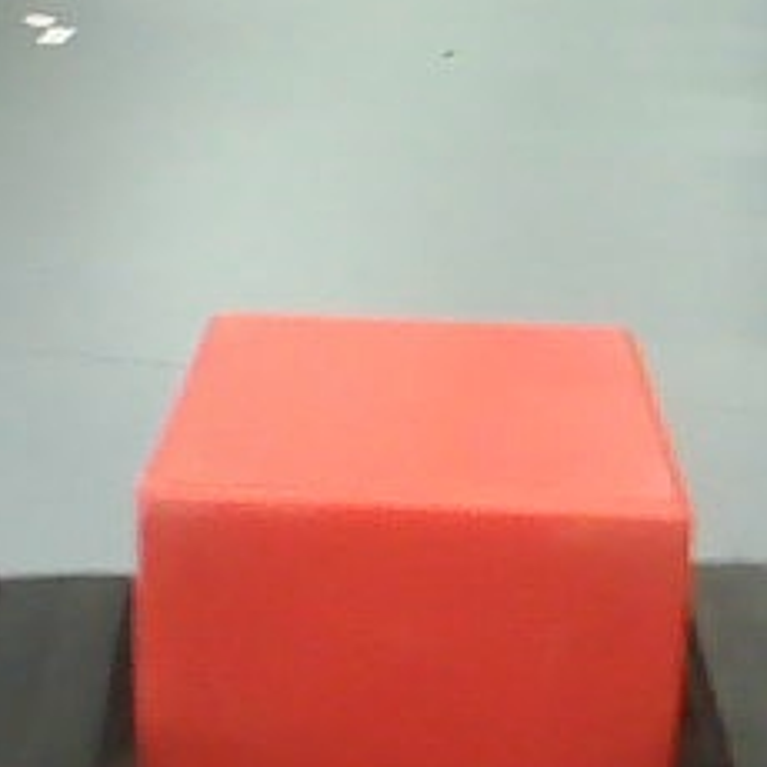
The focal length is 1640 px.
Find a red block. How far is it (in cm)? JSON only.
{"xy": [411, 598], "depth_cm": 9.6}
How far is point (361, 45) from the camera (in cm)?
261.1
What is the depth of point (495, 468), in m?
0.098
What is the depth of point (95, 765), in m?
0.092
